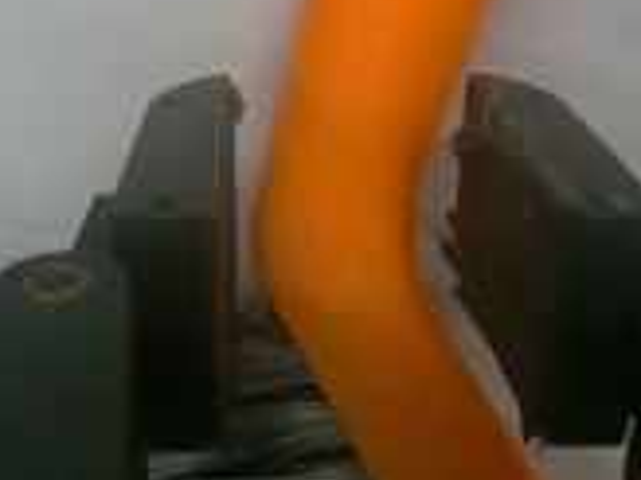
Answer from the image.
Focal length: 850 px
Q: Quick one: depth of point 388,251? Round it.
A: Approx. 0.09 m.
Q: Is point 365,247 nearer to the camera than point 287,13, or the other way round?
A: Point 365,247.
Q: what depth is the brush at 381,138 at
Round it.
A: Approx. 0.09 m.
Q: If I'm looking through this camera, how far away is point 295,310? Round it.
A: Approx. 0.09 m.
